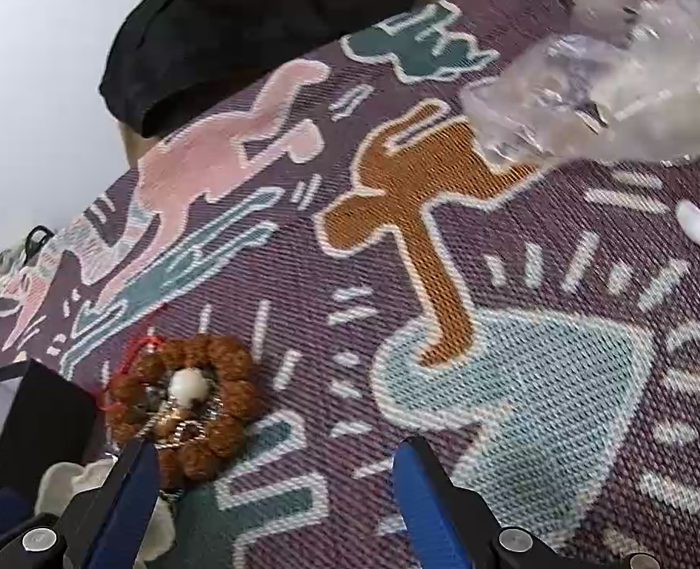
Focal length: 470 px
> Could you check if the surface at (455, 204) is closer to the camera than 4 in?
no
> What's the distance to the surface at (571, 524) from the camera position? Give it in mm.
That's 126 mm.
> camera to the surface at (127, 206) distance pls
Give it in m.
It's 0.422 m away.
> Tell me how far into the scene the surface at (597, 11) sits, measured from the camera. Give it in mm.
Around 204 mm.
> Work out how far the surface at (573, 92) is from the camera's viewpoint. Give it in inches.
Maybe 8.3 in.
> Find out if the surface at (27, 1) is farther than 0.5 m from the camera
yes
